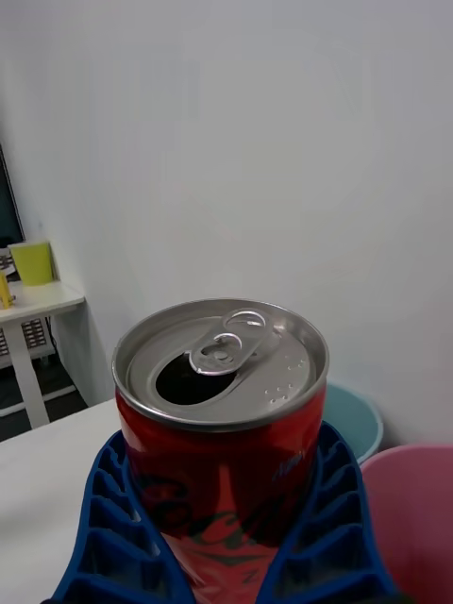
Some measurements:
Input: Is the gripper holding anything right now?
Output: Yes, it is holding a red Coca-Cola can that has been opened.
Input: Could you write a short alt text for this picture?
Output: An opened soda can held between blue gripper fingers above a white table, with a plain wall behind.
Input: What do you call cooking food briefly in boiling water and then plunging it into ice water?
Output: Blanching
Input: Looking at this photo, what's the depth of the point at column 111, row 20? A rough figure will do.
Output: About 69 centimeters
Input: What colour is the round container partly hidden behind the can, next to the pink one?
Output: Light teal blue
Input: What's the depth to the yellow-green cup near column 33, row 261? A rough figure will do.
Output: About 187 centimeters
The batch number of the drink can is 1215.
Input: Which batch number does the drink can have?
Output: 1215
